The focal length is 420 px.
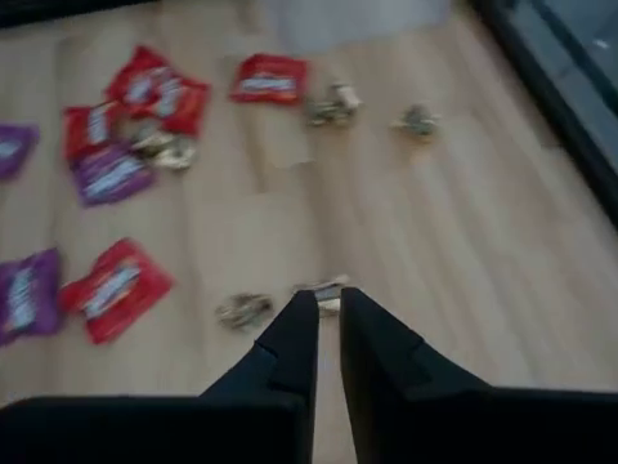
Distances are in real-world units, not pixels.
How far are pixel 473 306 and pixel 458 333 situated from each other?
28mm

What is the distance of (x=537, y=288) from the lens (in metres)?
0.379

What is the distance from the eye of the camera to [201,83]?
474 millimetres

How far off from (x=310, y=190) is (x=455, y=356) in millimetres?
197

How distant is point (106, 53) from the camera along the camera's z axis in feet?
1.653

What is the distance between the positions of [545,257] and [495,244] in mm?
44

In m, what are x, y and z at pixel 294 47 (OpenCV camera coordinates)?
(-0.019, -0.225, 0.512)

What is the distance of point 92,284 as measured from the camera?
36.0cm

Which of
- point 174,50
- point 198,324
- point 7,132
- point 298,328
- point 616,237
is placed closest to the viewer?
point 298,328

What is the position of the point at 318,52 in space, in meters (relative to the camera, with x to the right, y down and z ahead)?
(0.011, -0.216, 0.508)

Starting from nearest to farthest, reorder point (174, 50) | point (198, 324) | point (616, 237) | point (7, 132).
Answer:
point (198, 324)
point (616, 237)
point (7, 132)
point (174, 50)

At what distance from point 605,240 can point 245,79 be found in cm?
39.5

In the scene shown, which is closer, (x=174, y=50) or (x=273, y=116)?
(x=273, y=116)

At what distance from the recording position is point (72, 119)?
0.447 meters

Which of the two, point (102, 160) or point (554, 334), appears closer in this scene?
point (554, 334)

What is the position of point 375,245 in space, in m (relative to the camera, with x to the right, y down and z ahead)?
(0.060, 0.013, 0.393)

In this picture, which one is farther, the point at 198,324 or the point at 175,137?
the point at 175,137

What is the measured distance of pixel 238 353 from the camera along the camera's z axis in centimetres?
34.4

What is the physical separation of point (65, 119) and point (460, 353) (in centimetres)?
47.1

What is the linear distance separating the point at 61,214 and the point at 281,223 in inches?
8.65

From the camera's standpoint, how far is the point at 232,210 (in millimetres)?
406

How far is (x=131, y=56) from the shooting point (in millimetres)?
502

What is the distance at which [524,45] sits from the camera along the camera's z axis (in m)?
0.498
